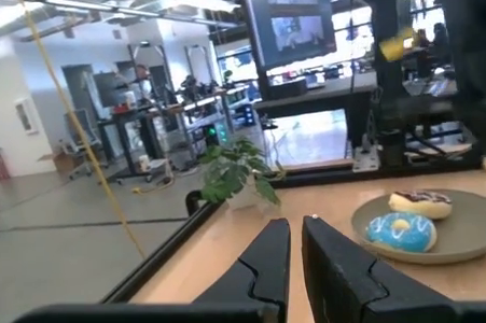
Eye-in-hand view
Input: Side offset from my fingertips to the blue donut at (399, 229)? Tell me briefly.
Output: Close to 16.5 centimeters right.
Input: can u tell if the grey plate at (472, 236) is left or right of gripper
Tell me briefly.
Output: Right!
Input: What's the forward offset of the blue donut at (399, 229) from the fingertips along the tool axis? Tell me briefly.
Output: The blue donut at (399, 229): 28.9 centimeters.
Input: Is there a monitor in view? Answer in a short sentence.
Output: Yes, there's a monitor up in the background.
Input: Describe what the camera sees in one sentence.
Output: A black gripper is over a light wood table with a leafy potted plant and a plate holding two donuts, with a workshop-like space full of desks and equipment behind it.
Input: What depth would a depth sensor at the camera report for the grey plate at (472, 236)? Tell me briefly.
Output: 43.0 centimeters, roughly.
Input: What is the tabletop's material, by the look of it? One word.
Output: Wood
